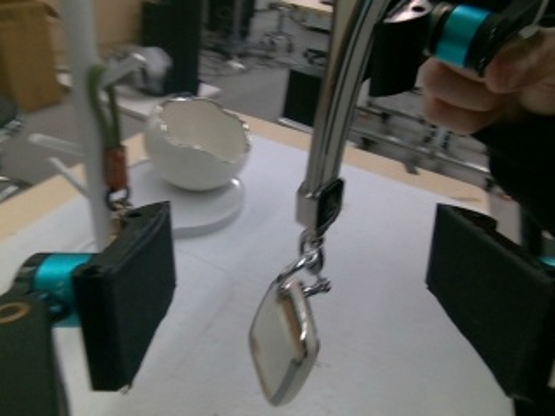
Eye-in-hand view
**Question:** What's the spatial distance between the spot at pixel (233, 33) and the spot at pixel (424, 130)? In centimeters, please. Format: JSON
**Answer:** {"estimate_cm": 215.9}

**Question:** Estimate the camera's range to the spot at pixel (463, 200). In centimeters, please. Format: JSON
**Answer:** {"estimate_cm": 61.8}

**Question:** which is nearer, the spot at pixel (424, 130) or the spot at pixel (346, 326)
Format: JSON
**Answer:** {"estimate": "spot at pixel (346, 326)"}

